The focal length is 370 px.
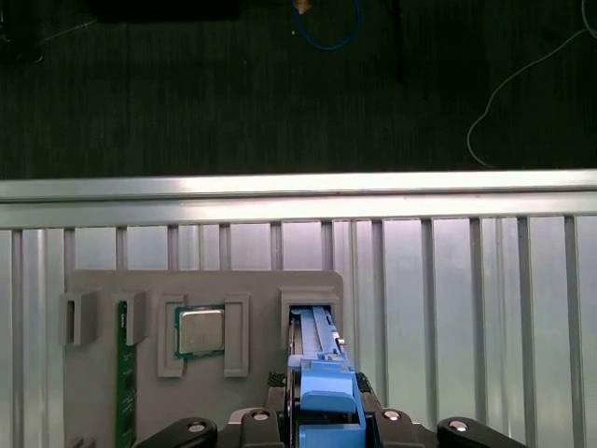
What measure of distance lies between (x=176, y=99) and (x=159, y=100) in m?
0.053

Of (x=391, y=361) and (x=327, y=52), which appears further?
(x=327, y=52)

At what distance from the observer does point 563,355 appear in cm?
29.5

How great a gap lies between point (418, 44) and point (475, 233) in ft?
3.443

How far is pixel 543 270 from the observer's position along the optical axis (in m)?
0.296

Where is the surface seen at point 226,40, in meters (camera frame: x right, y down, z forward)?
(-0.219, -0.567, 1.109)

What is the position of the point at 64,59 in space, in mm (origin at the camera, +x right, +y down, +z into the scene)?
(-696, -503, 1086)

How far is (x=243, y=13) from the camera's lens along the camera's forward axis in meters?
1.114

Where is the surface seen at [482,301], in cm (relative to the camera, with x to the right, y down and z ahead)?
(14.8, 5.9, 29.4)

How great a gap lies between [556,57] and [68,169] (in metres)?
1.556

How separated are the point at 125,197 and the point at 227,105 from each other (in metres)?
0.889

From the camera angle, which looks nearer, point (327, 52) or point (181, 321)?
point (181, 321)

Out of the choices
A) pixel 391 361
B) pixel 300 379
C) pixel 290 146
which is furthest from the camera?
pixel 290 146

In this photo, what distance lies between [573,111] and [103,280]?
1.416 metres

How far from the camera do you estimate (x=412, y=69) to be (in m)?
1.137

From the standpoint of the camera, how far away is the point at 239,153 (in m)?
1.097

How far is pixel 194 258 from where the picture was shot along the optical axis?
28.4 cm

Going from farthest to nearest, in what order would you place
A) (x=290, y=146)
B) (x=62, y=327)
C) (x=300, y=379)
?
(x=290, y=146)
(x=62, y=327)
(x=300, y=379)

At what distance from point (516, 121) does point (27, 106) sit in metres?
1.490

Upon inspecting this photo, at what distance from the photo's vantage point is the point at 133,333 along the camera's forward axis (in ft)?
0.837

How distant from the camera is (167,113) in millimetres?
1092

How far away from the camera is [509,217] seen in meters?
0.297

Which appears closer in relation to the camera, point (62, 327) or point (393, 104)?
point (62, 327)
